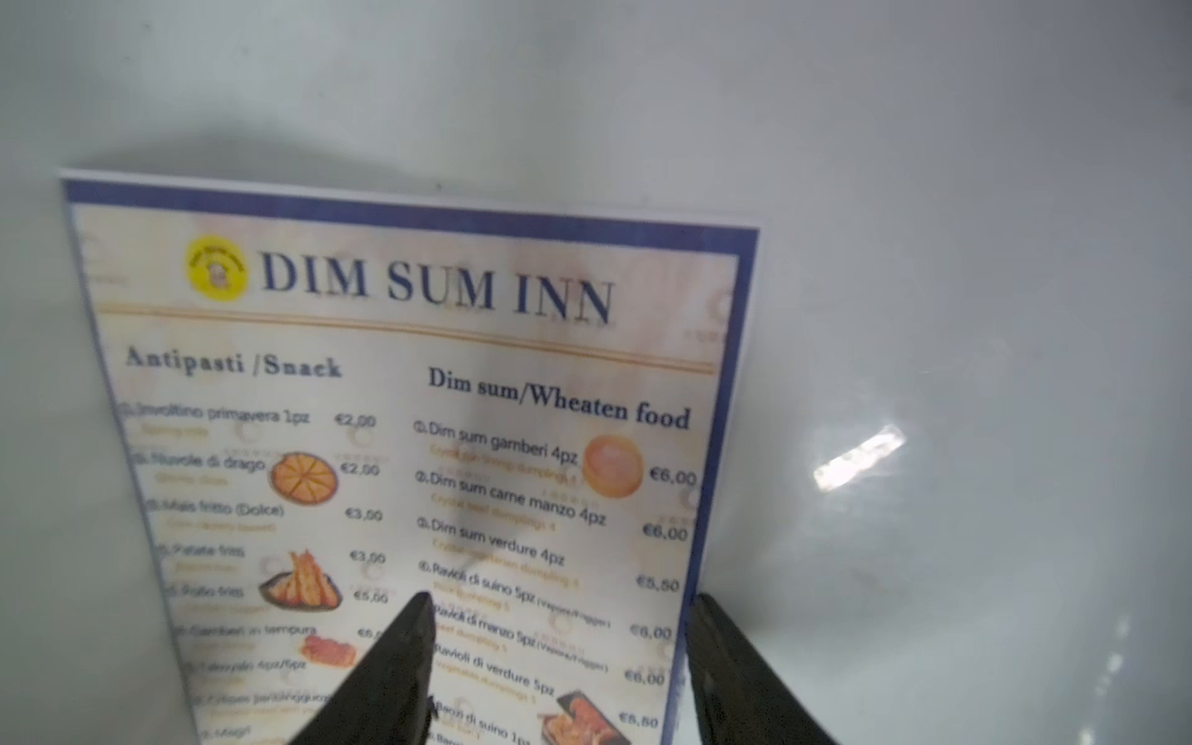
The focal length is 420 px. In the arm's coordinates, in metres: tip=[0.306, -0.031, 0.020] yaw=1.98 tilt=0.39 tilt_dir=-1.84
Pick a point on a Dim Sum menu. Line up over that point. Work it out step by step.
Dim Sum menu: at (412, 400)
Spot straight below the gripper: (584, 594)
Error right in the image ≈ -0.040 m
Error up in the image ≈ 0.044 m
Image right, in the arm's axes = (cos(yaw), sin(yaw)) = (cos(1.98), sin(1.98)) = (-0.398, 0.917)
Image up, in the arm's axes = (-sin(yaw), cos(yaw)) = (-0.917, -0.398)
Move = error right × image right + error up × image up = -0.040 × (-0.398, 0.917) + 0.044 × (-0.917, -0.398) = (-0.024, -0.054) m
New position = tip + move = (0.306, -0.031) + (-0.024, -0.054) = (0.282, -0.085) m
Distance to move = √((-0.024)² + (-0.054)²) = 0.059 m
Lined up before the move (within 0.02 m)? 0.059 ≥ 0.02, so no
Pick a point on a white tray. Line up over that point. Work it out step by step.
White tray: at (904, 193)
Spot straight below the gripper: (584, 594)
Error right in the image ≈ 0.052 m
Error up in the image ≈ 0.083 m
Image right, in the arm's axes = (cos(yaw), sin(yaw)) = (cos(1.98), sin(1.98)) = (-0.398, 0.917)
Image up, in the arm's axes = (-sin(yaw), cos(yaw)) = (-0.917, -0.398)
Move = error right × image right + error up × image up = 0.052 × (-0.398, 0.917) + 0.083 × (-0.917, -0.398) = (-0.097, 0.015) m
New position = tip + move = (0.306, -0.031) + (-0.097, 0.015) = (0.209, -0.016) m
Distance to move = √((-0.097)² + 0.015²) = 0.098 m
Lined up before the move (within 0.02 m)? 0.098 ≥ 0.02, so no
